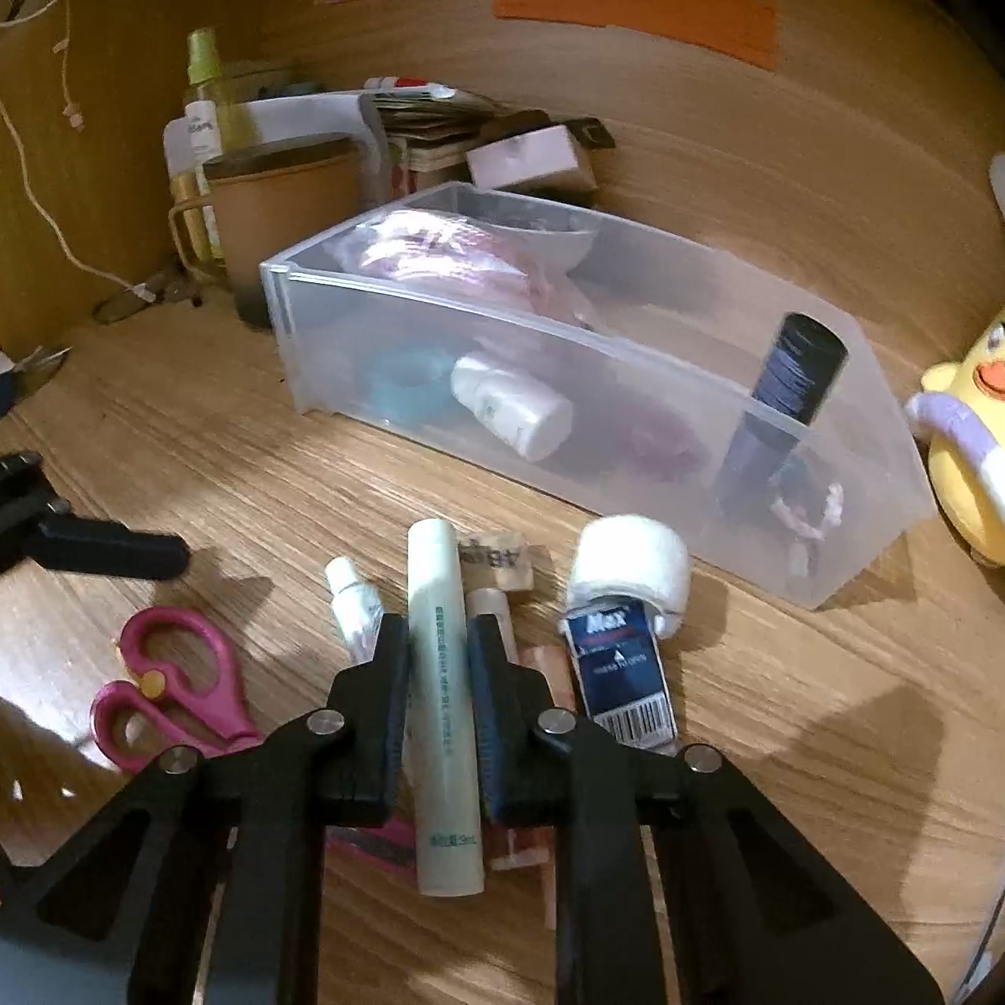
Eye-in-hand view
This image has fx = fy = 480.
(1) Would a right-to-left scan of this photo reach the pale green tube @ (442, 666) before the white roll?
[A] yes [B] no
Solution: B
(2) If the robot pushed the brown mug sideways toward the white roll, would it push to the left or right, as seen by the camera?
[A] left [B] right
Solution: B
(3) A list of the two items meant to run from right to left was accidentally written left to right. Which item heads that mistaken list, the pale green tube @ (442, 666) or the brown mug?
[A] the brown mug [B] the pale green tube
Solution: A
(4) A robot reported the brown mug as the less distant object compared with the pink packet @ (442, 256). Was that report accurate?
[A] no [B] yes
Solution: A
